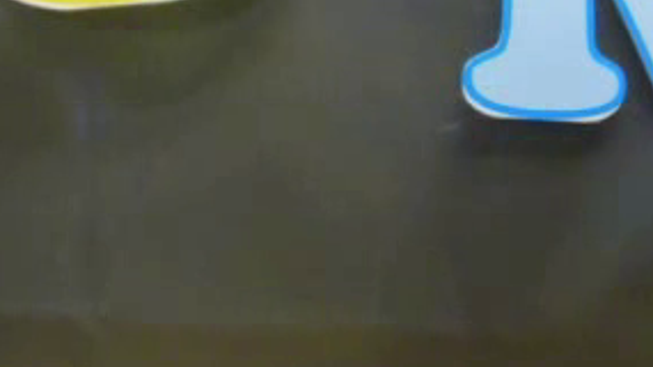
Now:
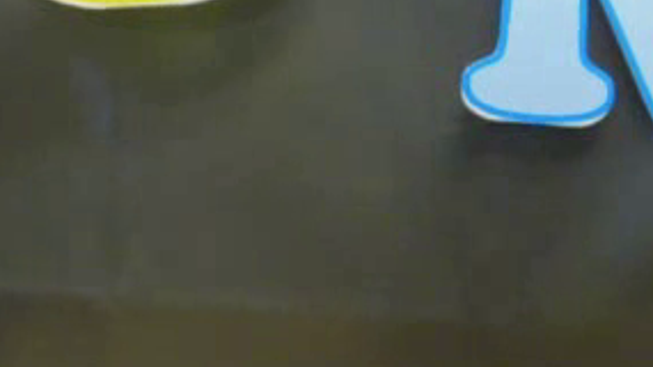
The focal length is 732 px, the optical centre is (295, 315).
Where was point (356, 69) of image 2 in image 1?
[348, 67]
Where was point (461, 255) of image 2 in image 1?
[467, 262]
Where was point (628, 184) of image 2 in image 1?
[643, 182]
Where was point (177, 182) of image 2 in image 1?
[162, 192]
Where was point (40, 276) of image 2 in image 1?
[21, 295]
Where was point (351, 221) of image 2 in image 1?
[349, 229]
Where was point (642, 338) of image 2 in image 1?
out of view
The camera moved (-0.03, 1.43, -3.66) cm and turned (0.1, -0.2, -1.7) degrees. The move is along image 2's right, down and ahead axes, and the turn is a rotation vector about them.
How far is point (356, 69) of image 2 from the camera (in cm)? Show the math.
In image 1: (348, 67)
Lens distortion: too large to triangulate
Estimated depth ≈ 54.8 cm
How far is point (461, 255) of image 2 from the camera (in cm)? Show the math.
In image 1: (467, 262)
Lens distortion: too large to triangulate
Estimated depth ≈ 58.9 cm
